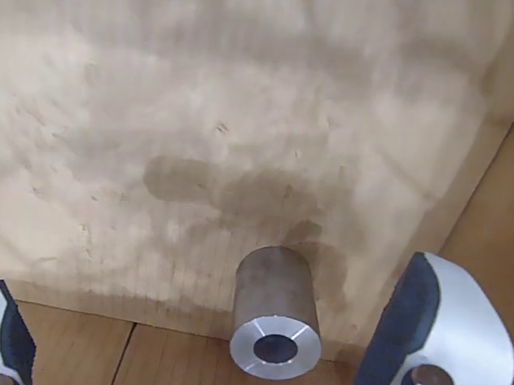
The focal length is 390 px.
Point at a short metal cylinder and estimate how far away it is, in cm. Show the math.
Position in the image: (276, 309)
Edges: (275, 246), (275, 379)
Apparent span = 379 - 246 = 133 px
Physical span: about 6.3 cm
Depth = focal length * physical span / apparent span = 390 * 6.3 / 133 = 18.5 cm
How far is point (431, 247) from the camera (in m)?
0.194
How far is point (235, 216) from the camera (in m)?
0.193
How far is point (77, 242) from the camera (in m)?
0.209
